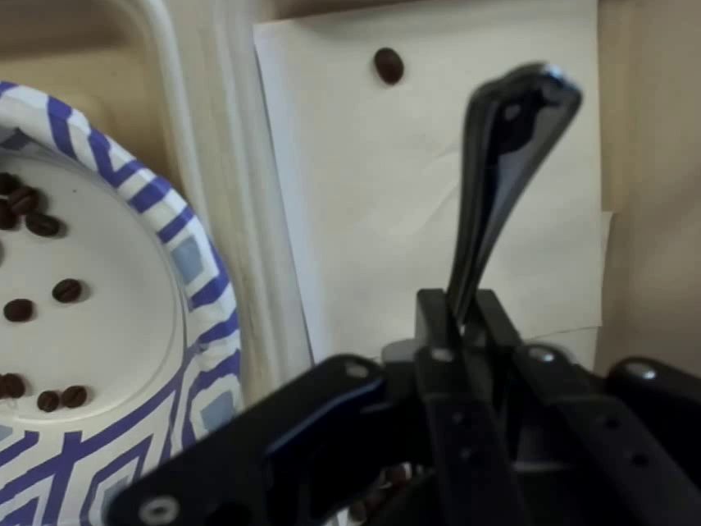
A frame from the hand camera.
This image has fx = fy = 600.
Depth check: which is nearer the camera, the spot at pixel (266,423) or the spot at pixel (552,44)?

The spot at pixel (266,423), I think.

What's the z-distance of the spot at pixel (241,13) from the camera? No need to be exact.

I'd say 190 millimetres.

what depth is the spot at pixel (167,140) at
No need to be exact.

Roughly 197 millimetres.

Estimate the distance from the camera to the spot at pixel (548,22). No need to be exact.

It's 198 millimetres away.

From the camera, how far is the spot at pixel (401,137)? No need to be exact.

It's 208 millimetres away.

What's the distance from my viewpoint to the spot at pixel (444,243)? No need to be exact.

222 millimetres or so.

